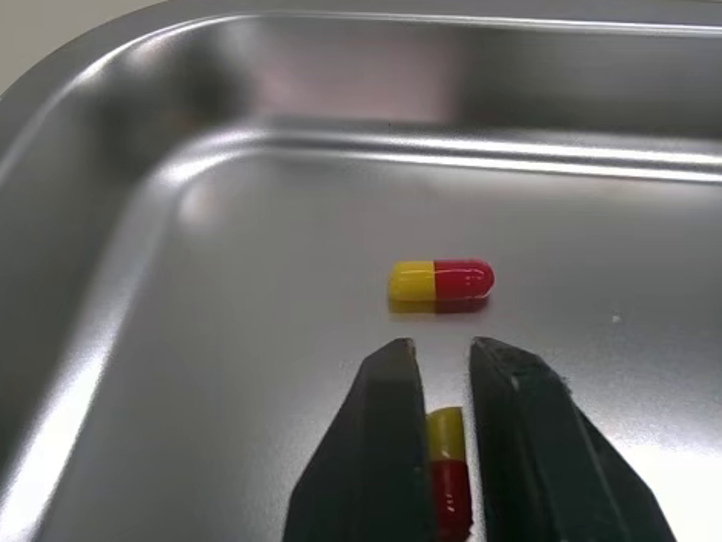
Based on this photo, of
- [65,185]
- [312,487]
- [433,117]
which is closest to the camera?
[312,487]

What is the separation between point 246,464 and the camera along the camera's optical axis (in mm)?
96

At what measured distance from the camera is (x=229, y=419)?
0.101m

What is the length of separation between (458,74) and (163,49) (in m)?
0.061

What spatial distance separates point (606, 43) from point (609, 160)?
24 mm

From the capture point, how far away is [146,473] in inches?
3.81

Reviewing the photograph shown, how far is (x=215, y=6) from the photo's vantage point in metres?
0.132

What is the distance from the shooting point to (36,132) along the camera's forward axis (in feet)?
0.371

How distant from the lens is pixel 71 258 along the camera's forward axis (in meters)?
0.112

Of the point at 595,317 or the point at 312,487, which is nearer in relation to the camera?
the point at 312,487

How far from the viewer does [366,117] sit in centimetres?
13.7

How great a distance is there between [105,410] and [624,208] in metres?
0.105

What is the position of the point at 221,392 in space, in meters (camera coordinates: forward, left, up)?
(0.104, 0.024, -0.021)

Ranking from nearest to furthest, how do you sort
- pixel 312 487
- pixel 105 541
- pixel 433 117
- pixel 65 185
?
pixel 312 487
pixel 105 541
pixel 65 185
pixel 433 117

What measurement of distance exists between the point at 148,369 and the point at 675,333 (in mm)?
93

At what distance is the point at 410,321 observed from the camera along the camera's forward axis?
0.110 meters

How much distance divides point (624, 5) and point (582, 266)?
0.054 meters

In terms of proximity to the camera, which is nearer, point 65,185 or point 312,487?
point 312,487

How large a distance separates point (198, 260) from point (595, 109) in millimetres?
88

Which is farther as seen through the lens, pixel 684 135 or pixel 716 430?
pixel 684 135

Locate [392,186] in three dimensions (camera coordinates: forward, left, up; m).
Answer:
(0.130, -0.007, 0.018)

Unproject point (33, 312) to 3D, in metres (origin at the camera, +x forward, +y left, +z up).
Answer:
(0.104, 0.055, -0.007)

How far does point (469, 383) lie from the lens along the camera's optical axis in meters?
0.102
